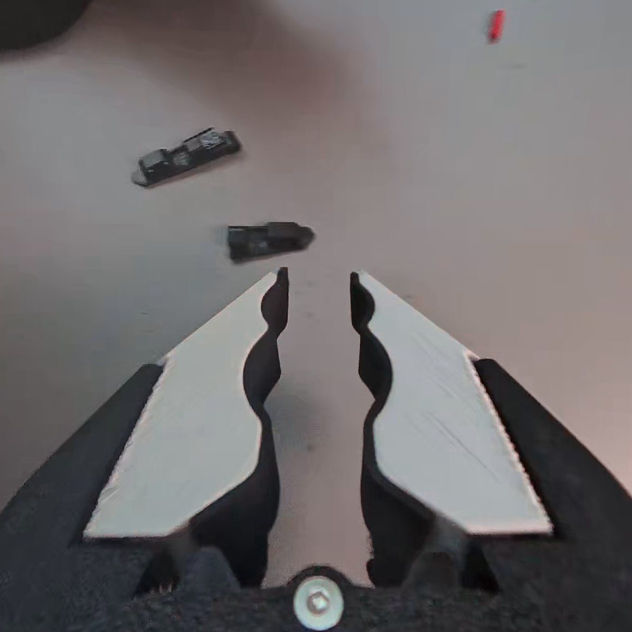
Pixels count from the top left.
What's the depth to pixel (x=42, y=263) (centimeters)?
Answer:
approximately 20.9 centimetres
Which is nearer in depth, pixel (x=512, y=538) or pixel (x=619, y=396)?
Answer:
pixel (x=512, y=538)
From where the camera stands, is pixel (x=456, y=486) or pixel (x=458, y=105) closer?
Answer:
pixel (x=456, y=486)
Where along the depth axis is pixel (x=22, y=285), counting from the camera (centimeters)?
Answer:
approximately 20.7 centimetres
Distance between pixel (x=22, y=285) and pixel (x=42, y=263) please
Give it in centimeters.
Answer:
approximately 1.3 centimetres
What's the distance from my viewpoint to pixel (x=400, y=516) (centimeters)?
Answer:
approximately 7.0 centimetres
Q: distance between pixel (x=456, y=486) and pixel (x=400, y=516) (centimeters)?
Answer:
approximately 1.0 centimetres
